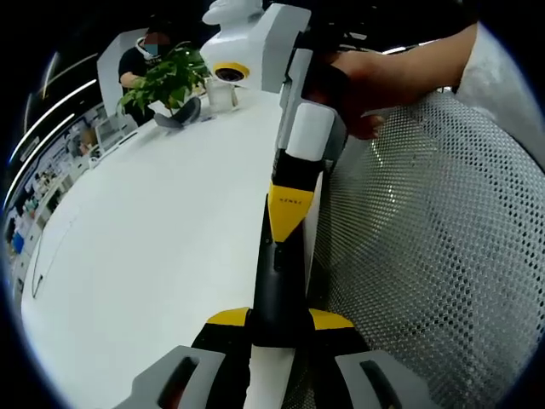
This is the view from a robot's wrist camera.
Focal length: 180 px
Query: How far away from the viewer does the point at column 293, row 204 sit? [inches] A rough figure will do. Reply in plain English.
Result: The point at column 293, row 204 lies at roughly 4 inches from the camera.
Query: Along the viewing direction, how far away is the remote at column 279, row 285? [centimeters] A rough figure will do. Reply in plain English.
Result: The distance from the camera to the remote at column 279, row 285 is 12 centimeters.
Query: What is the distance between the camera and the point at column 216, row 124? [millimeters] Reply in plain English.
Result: From where the picture was taken, the point at column 216, row 124 is about 438 millimeters away.
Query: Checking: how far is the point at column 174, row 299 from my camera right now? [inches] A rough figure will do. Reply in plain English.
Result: The point at column 174, row 299 lies at roughly 5 inches from the camera.
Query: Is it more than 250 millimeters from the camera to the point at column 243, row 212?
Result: No.
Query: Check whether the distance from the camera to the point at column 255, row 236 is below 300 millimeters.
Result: Yes.
